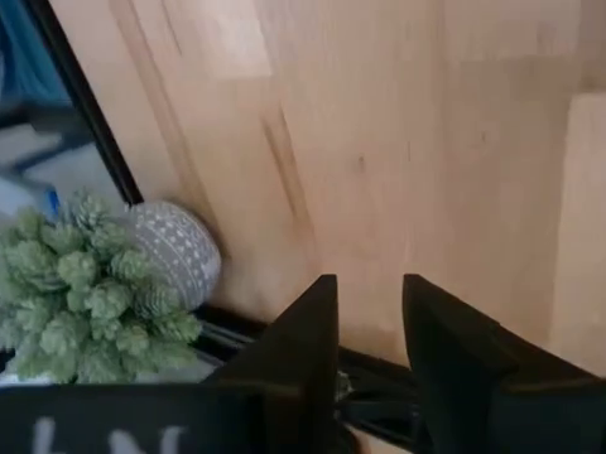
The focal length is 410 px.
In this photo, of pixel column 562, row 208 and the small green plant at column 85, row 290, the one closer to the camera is pixel column 562, row 208.
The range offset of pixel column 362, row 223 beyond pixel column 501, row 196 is 0.055m.
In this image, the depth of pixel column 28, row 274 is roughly 0.266m.
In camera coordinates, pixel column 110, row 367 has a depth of 0.241m.
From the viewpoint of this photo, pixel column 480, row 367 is 0.063m away.
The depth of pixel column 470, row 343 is 0.067m.
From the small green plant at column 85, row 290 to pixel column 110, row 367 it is 0.050m.
